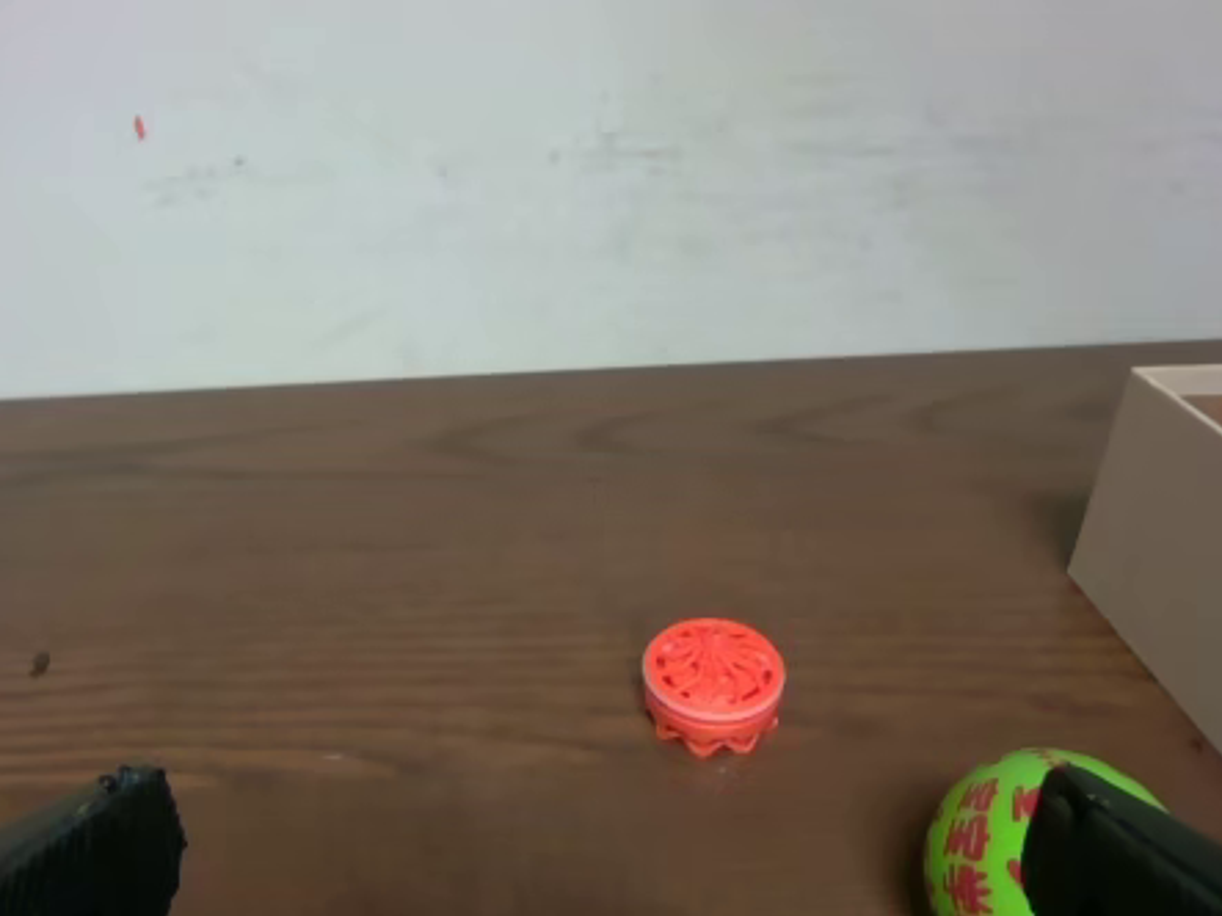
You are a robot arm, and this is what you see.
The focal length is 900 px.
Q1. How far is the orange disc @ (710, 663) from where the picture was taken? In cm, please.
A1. 33.3 cm.

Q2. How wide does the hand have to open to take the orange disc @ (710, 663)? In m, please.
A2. 0.049 m.

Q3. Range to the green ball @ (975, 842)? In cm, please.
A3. 23.1 cm.

